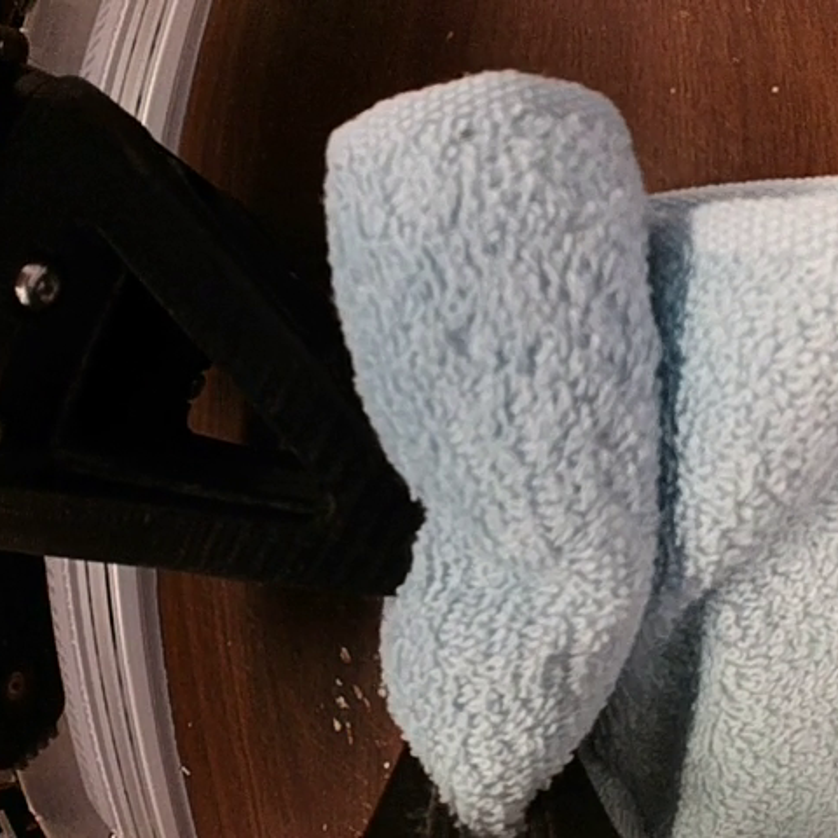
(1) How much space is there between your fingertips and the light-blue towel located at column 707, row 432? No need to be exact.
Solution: 6 cm
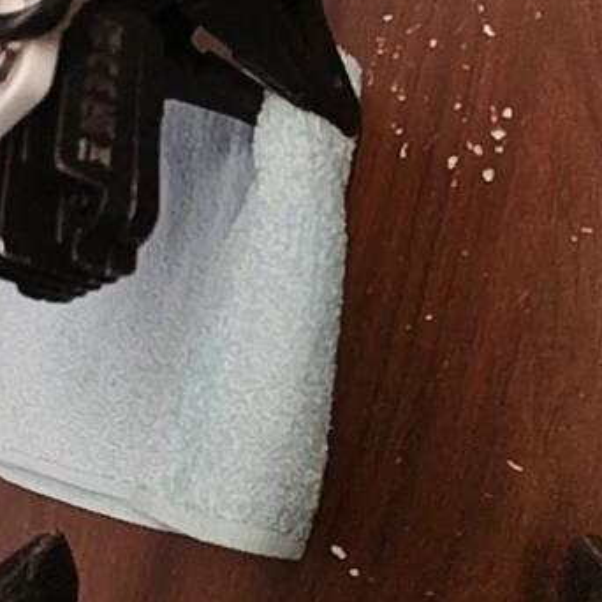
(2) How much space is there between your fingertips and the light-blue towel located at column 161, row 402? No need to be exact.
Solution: 11 cm
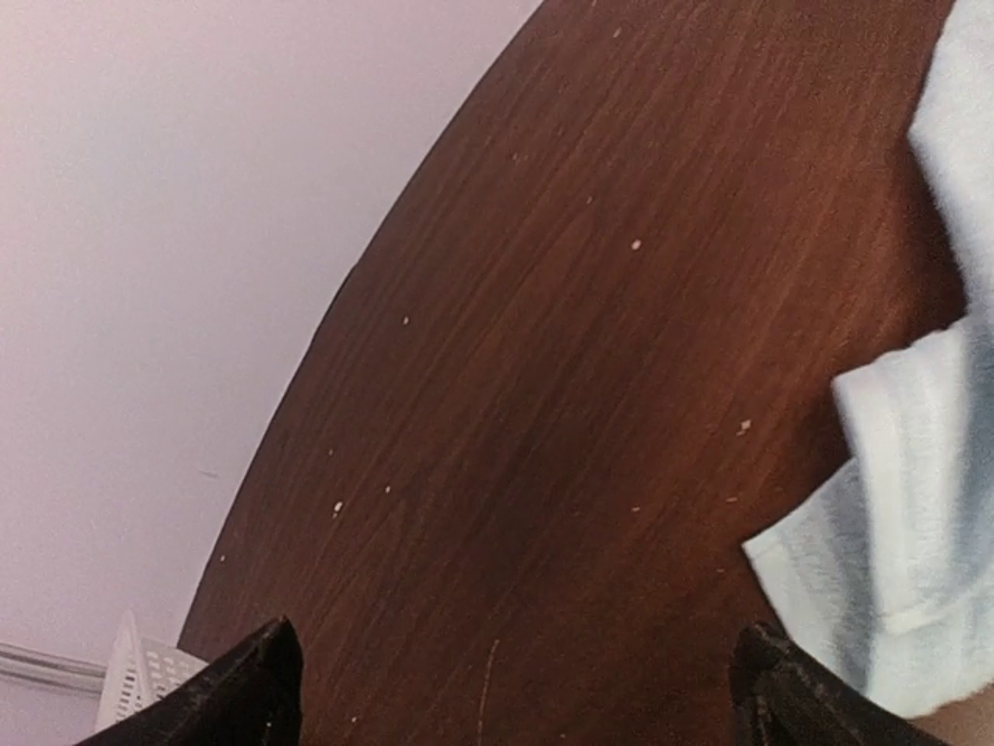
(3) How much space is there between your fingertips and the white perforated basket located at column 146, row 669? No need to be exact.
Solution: 32 cm
